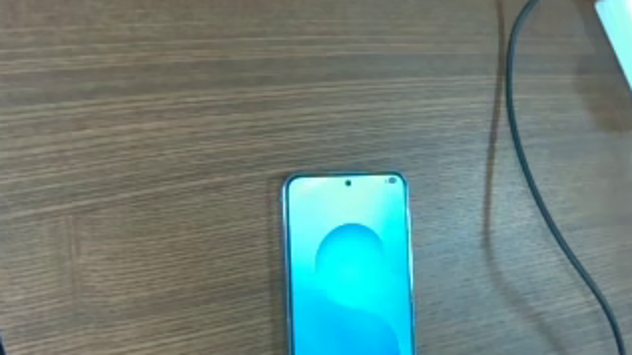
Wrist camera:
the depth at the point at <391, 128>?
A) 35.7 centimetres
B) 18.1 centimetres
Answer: A)
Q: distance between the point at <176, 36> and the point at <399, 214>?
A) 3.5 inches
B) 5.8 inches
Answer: B)
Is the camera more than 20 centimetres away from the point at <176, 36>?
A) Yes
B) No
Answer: A)
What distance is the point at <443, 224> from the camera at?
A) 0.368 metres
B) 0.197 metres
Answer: A)
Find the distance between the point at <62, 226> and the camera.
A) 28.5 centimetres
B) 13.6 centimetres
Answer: A)
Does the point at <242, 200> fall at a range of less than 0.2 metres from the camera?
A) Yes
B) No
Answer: B)
